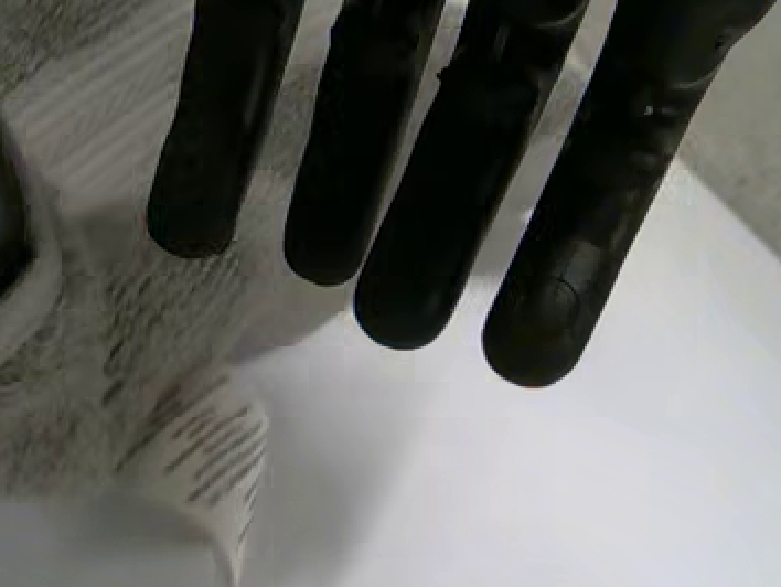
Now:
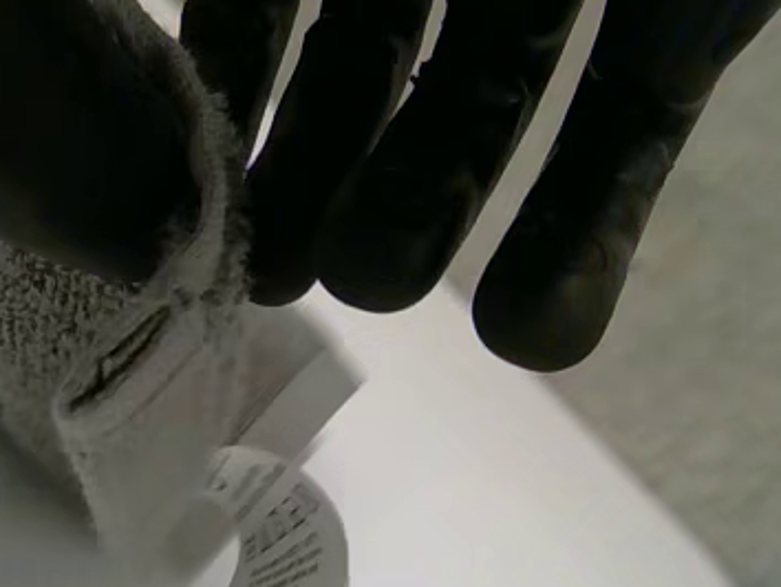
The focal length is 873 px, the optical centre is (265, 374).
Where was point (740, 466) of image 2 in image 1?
out of view
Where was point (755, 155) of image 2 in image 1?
out of view
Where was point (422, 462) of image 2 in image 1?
[658, 311]
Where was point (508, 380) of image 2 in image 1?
[724, 233]
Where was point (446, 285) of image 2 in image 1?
hidden
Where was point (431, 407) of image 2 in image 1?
[655, 255]
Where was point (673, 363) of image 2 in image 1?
out of view
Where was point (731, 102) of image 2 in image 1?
out of view
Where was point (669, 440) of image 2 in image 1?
out of view
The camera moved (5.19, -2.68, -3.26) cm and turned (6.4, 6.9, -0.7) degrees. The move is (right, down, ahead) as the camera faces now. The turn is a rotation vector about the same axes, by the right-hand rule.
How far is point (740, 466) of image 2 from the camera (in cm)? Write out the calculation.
In image 1: out of view, so can't triangulate
Depth: about 62.6 cm
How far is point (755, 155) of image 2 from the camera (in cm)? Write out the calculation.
In image 1: out of view, so can't triangulate
Depth: about 56.5 cm
